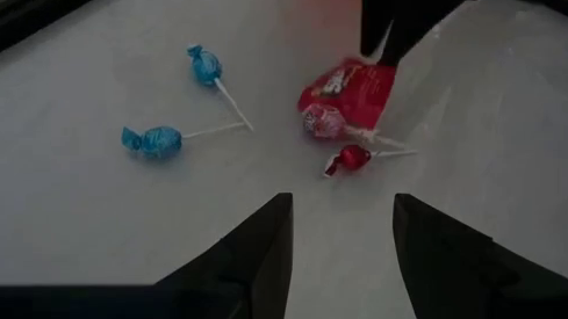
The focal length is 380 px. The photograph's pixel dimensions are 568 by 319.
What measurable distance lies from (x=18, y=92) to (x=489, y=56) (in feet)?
1.435

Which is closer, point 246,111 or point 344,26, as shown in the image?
point 246,111

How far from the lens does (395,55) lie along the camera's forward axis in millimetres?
274

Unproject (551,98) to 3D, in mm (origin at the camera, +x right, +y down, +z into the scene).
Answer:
(286, -66, 377)

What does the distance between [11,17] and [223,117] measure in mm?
174

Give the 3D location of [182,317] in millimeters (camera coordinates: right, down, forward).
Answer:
(-9, 15, 37)

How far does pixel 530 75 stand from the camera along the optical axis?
1.289 feet

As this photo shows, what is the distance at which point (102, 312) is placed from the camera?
0.037 metres

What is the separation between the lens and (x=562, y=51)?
0.434 m

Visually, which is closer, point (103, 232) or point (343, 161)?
point (103, 232)

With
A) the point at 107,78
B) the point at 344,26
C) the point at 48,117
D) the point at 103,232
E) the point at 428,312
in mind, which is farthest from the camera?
the point at 344,26

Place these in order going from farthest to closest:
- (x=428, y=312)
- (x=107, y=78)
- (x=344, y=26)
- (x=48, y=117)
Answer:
(x=344, y=26), (x=107, y=78), (x=48, y=117), (x=428, y=312)

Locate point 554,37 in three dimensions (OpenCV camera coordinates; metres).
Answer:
(0.348, -0.157, 0.449)

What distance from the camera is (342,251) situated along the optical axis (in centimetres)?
24.8

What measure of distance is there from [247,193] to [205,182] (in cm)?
3.0

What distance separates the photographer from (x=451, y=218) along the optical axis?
3.37 inches

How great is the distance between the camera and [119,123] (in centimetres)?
27.2

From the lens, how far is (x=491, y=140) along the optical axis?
0.326m

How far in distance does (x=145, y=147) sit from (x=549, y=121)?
37.4cm

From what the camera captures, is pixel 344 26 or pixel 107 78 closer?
pixel 107 78

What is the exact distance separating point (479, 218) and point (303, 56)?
0.668 ft

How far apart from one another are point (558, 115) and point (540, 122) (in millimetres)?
30

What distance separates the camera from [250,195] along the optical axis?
0.259m
